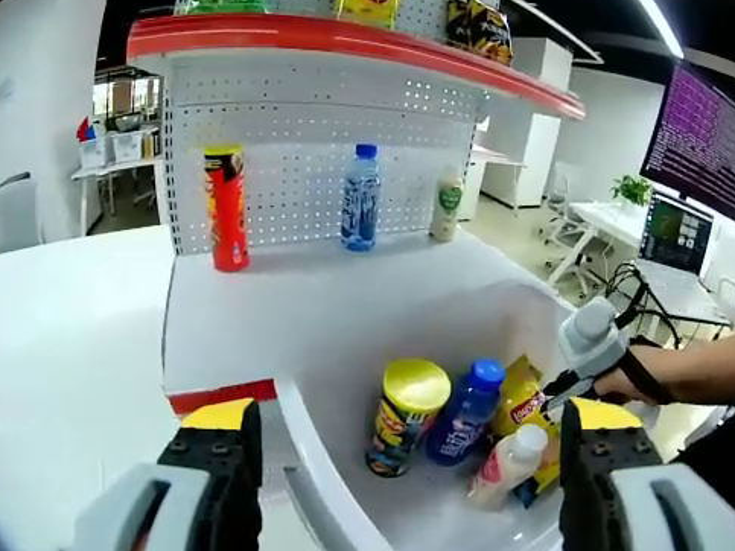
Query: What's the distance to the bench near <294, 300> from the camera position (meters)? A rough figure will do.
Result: approximately 0.49 m
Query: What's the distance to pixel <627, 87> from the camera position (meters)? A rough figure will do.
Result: approximately 2.99 m
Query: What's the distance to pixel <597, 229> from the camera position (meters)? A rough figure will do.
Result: approximately 1.88 m
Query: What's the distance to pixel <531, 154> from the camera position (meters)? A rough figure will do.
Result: approximately 3.82 m
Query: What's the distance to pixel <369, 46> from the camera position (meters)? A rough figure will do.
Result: approximately 0.27 m
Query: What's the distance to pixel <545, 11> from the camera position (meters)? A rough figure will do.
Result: approximately 2.46 m
